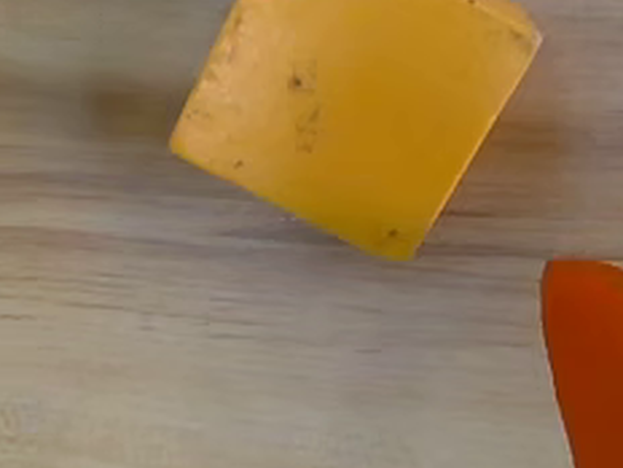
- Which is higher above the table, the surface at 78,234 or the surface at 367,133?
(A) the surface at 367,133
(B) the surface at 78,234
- A
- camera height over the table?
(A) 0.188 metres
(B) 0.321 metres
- A
